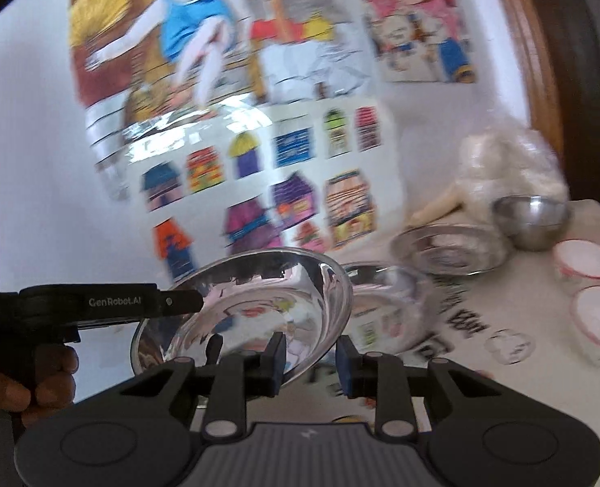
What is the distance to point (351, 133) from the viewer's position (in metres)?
0.394

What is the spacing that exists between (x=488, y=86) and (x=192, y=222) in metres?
0.618

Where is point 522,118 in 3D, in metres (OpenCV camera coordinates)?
(0.463, -0.279, 0.467)

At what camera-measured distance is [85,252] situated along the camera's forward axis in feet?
0.988

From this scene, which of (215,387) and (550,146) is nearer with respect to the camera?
(215,387)

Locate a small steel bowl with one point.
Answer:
(532, 220)

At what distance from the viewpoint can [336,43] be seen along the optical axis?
0.349 metres

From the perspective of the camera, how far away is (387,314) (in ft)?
0.900

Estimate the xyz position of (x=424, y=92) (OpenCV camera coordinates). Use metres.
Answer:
(0.201, -0.254, 0.421)

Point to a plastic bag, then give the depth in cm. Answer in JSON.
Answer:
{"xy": [509, 166], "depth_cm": 37.1}

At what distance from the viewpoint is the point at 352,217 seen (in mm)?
427

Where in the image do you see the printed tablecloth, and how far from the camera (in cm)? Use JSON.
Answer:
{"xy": [489, 352], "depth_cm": 20.6}

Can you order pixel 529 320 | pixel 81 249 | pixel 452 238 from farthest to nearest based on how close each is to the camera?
1. pixel 452 238
2. pixel 81 249
3. pixel 529 320

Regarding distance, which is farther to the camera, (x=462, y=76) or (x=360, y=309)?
(x=462, y=76)

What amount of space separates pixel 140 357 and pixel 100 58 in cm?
33.0

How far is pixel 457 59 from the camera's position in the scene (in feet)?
1.411

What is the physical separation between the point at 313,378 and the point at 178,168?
0.878ft

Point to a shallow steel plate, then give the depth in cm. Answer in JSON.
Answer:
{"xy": [448, 247], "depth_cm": 37.8}

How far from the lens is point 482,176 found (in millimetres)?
393

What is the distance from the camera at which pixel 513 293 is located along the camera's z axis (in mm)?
260

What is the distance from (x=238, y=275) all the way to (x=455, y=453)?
0.191 metres
